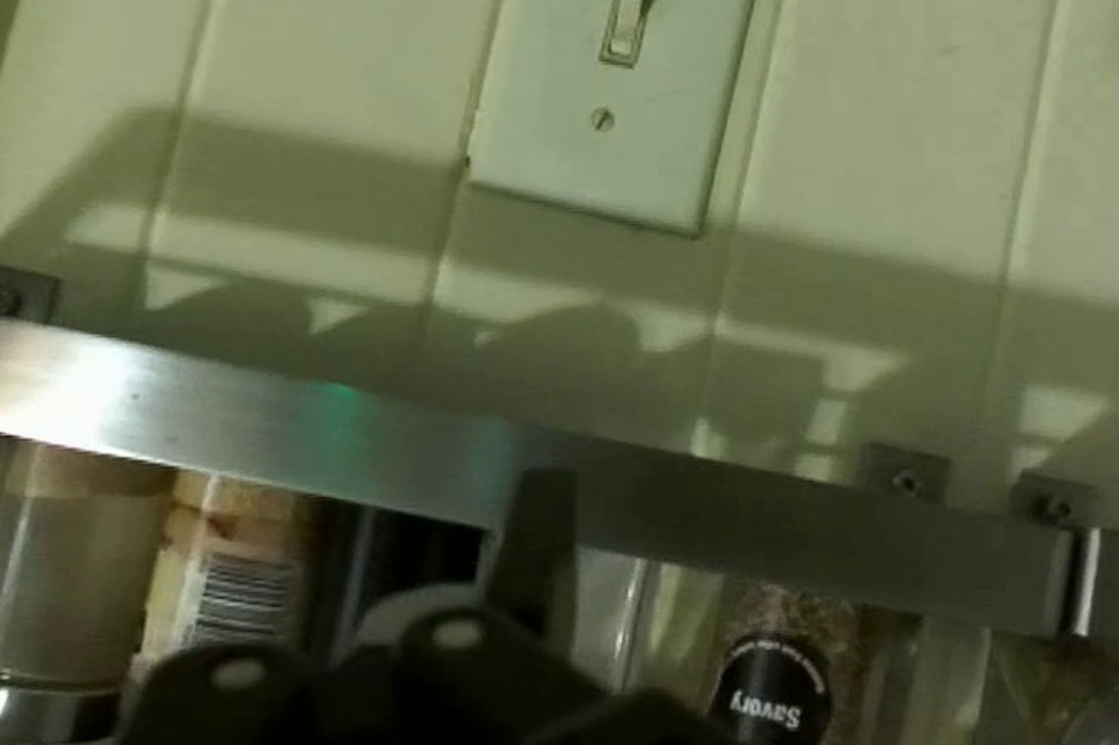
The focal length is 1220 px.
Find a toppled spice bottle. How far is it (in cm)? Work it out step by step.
Location: (795, 637)
Opposite edges: (716, 668), (863, 701)
Apparent span = sqrt((863 - 716)**2 + (701 - 668)**2) = 151 px
Actual span ~ 3.5 cm
Distance = focal length * actual span / apparent span = 1220 * 3.5 / 151 = 28.3 cm
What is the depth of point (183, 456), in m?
0.27
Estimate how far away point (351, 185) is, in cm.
36.6
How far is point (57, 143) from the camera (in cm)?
36.5
